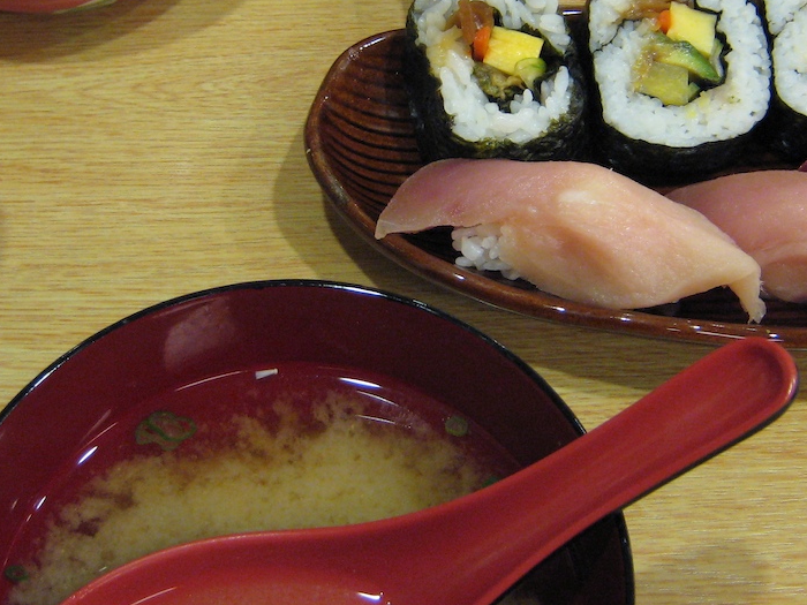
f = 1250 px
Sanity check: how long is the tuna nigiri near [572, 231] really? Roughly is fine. That's around 74 millimeters.
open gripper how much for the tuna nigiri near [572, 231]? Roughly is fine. Probably around 27 millimeters.
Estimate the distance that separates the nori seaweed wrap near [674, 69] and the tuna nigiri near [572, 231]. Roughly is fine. Approximately 62 millimeters.
